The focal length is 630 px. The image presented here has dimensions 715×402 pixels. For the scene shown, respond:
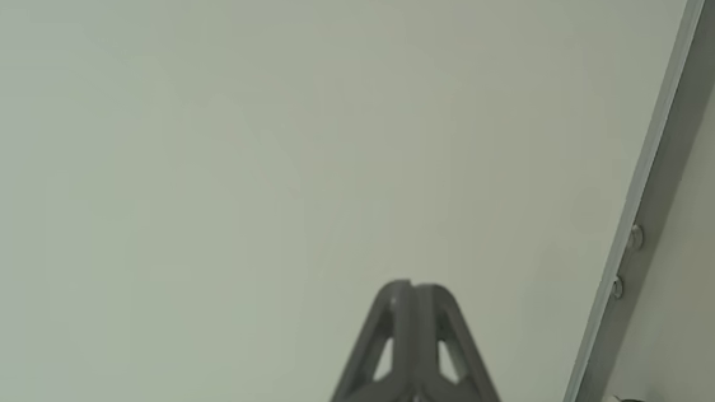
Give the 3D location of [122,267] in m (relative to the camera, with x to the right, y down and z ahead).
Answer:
(-0.283, 0.082, 0.768)

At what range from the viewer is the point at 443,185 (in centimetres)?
75.7

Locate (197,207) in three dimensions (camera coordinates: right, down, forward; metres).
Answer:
(-0.186, 0.009, 0.744)

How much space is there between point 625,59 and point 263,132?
0.41 meters

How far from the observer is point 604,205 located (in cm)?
78.7

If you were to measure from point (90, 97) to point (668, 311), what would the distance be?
0.75m

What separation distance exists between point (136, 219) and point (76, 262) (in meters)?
0.10

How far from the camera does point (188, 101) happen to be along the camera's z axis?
0.69 m

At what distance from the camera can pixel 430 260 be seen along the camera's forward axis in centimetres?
80.4

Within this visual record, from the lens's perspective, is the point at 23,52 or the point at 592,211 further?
the point at 592,211

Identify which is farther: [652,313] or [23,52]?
[652,313]

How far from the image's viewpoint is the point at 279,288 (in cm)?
80.5

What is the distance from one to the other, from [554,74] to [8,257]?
66.4cm

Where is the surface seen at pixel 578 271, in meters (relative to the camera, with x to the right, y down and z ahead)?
(0.302, 0.096, 0.833)

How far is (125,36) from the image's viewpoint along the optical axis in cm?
65.4

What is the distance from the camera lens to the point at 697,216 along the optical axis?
75.3 cm

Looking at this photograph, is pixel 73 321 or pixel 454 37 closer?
pixel 454 37

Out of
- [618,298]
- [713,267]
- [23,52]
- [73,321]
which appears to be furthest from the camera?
[618,298]

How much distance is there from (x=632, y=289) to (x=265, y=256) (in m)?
0.53

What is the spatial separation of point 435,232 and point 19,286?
51.0 centimetres

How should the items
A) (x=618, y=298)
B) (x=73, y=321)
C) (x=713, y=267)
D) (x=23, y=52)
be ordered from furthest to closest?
(x=618, y=298)
(x=73, y=321)
(x=713, y=267)
(x=23, y=52)

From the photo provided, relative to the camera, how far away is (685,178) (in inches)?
30.82

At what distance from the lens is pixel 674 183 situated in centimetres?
80.4
